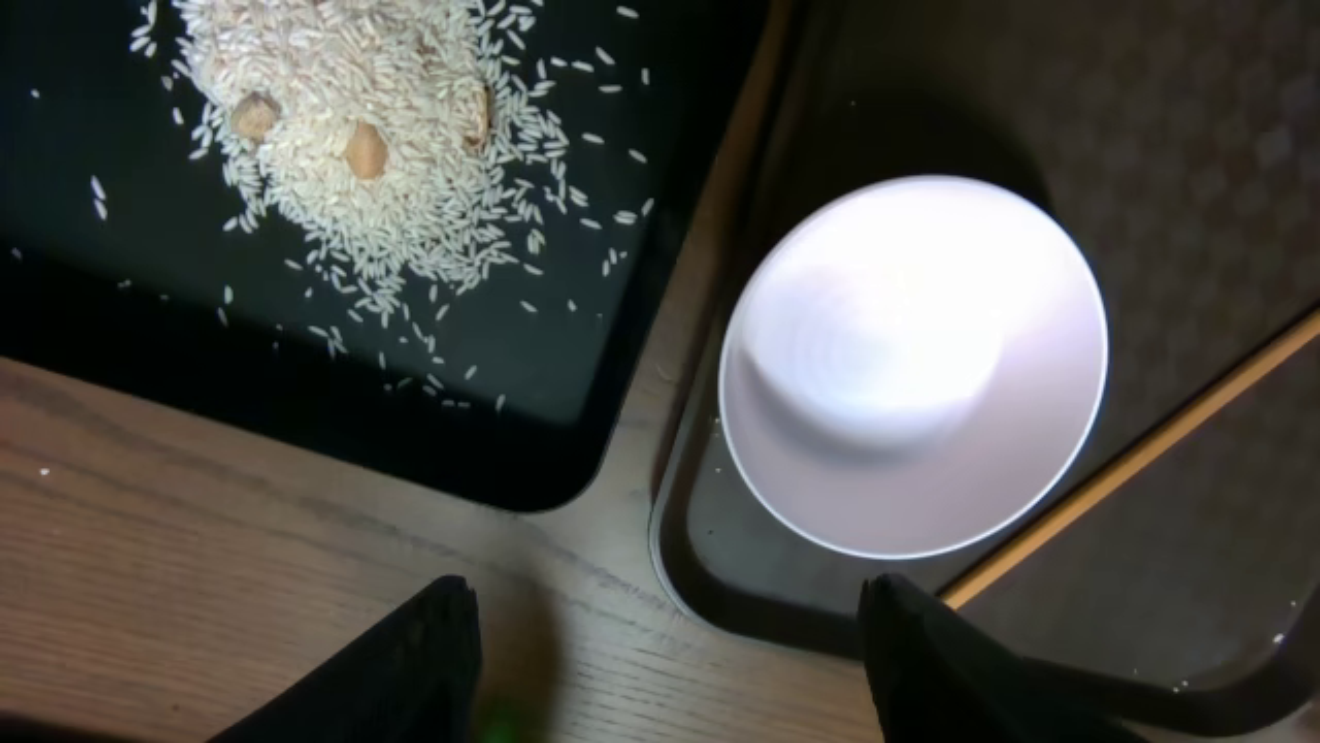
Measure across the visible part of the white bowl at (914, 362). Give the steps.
Real size ≈ 12.0 cm
Opposite edges: (769, 510), (1055, 224)
Apparent size = √((1055 - 769)² + (510 - 224)²) = 404 px
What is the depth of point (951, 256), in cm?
22.3
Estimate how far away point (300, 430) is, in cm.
24.0
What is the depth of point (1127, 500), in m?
0.269
